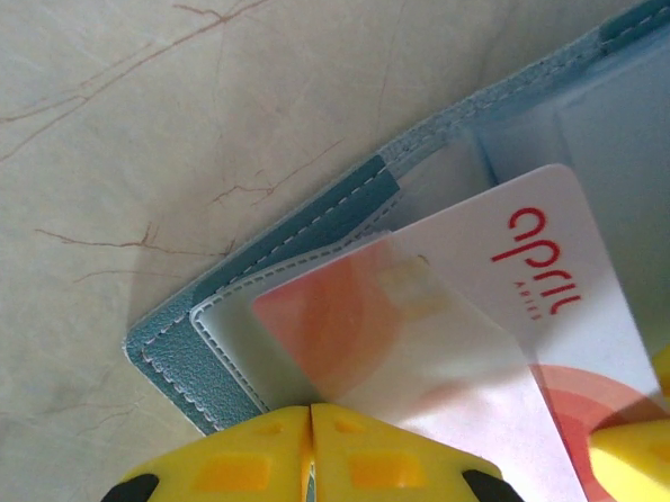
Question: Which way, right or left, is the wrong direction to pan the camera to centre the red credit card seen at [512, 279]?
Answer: Left

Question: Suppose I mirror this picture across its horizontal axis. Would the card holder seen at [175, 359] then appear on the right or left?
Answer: Left

